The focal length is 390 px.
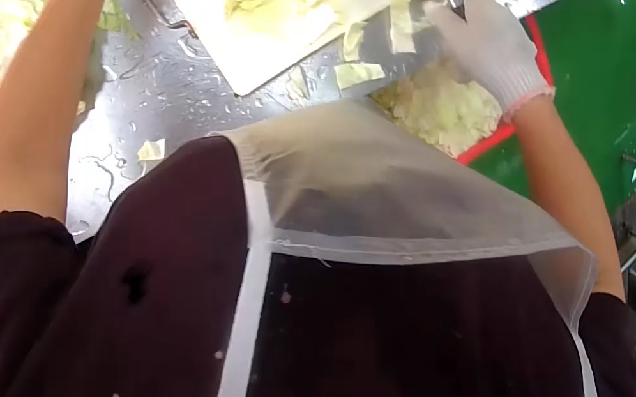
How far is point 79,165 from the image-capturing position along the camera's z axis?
0.43m

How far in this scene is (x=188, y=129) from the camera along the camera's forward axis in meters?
0.43

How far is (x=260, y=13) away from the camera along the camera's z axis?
1.248 ft

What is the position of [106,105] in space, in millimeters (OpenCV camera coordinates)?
(-253, -106, 411)

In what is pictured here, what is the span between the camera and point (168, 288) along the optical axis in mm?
163

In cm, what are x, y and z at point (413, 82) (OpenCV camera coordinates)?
(25.1, -29.3, 95.9)

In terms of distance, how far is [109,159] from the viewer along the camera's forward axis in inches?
16.98

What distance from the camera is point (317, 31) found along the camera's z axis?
39.9 centimetres

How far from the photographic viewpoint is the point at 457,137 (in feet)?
3.36

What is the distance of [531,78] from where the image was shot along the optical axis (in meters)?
0.29

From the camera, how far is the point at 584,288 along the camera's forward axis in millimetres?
190
